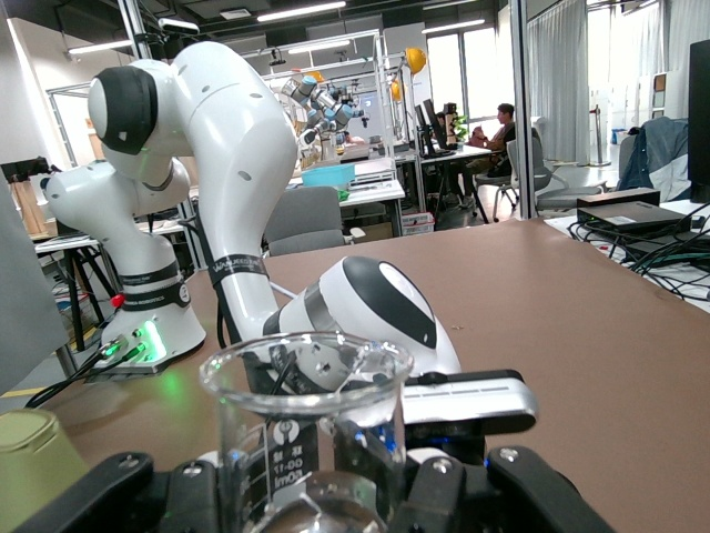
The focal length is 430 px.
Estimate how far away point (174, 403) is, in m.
0.714
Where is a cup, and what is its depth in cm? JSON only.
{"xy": [314, 454], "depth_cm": 9.5}
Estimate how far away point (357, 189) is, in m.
2.828
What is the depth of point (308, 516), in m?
0.090
